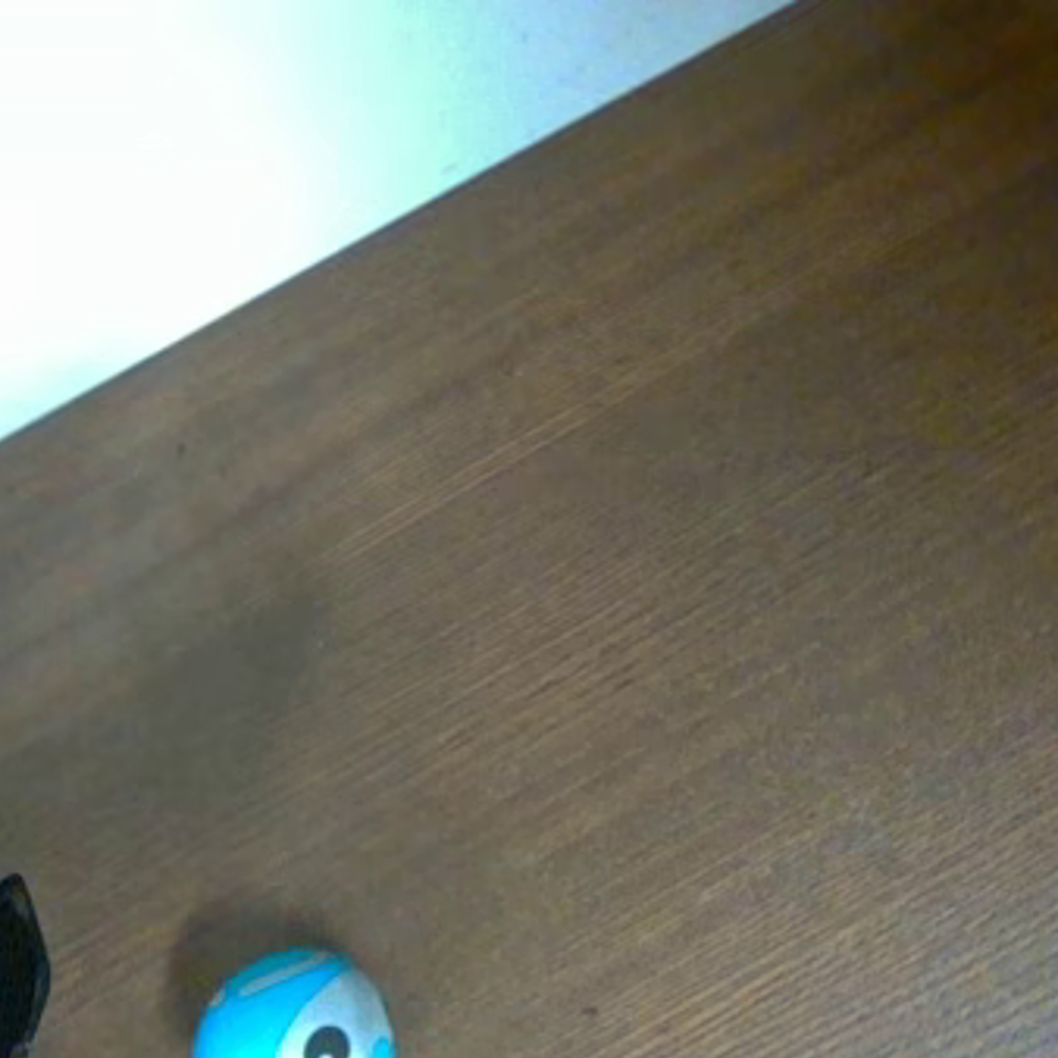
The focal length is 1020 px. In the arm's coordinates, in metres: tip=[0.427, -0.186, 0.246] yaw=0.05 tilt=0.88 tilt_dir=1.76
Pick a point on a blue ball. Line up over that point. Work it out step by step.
Blue ball: at (298, 1053)
Where the gripper would land: (660, 1004)
Error right in the picture ≈ -0.098 m
Error up in the picture ≈ -0.014 m
Picture right, in the arm's axes = (cos(yaw), sin(yaw)) = (cos(0.05), sin(0.05)) = (0.999, 0.050)
Picture up, in the arm's axes = (-sin(yaw), cos(yaw)) = (-0.050, 0.999)
Move = error right · picture right + error up · picture up = -0.098 · (0.999, 0.050) + (-0.014) · (-0.050, 0.999) = (-0.097, -0.019) m
Target = tip + move = (0.427, -0.186) + (-0.097, -0.019) = (0.330, -0.205) m
Length of the move = √((-0.097)² + (-0.019)²) = 0.099 m
Lined up before moving (within 0.02 m)? 0.099 ≥ 0.02, so no
